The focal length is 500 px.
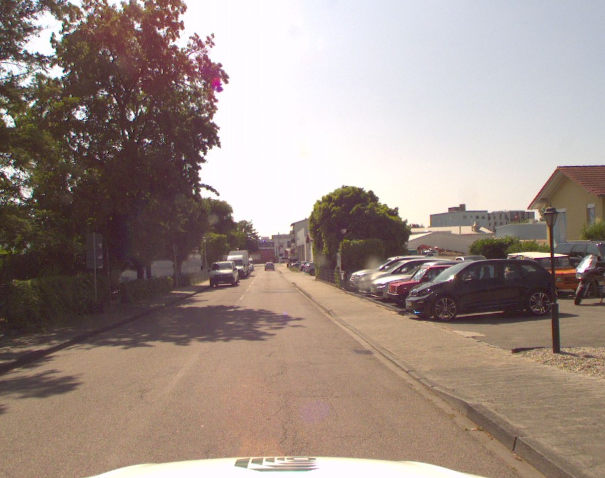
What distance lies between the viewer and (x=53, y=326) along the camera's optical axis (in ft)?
45.6

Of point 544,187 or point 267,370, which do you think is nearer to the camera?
point 267,370

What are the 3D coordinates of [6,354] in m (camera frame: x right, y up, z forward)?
(-5.85, -2.25, 9.30)

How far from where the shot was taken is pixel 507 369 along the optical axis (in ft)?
23.3

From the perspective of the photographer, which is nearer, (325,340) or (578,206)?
(325,340)

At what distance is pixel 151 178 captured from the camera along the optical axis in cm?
2016

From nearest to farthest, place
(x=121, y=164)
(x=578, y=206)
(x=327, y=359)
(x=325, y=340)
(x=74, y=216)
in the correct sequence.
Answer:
(x=327, y=359) < (x=325, y=340) < (x=74, y=216) < (x=121, y=164) < (x=578, y=206)

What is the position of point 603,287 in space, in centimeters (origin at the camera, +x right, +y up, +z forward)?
(910, -150, 1588)

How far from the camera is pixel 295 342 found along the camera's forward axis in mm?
10229

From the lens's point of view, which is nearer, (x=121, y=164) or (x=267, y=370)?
(x=267, y=370)

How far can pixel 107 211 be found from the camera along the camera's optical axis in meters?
18.8

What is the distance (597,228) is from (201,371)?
24737 millimetres

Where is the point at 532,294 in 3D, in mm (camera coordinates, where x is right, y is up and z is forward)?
(6055, -1478, 13716)

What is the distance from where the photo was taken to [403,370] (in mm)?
7465

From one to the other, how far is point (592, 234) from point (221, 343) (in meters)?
22.9

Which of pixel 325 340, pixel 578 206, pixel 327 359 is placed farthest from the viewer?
pixel 578 206

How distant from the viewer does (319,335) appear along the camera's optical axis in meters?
11.3

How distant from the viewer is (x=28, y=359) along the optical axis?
897cm

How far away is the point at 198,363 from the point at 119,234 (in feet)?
47.0

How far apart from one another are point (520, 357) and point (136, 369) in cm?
609

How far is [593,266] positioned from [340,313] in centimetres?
783

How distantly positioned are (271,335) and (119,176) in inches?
436

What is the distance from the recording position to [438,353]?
8.55m
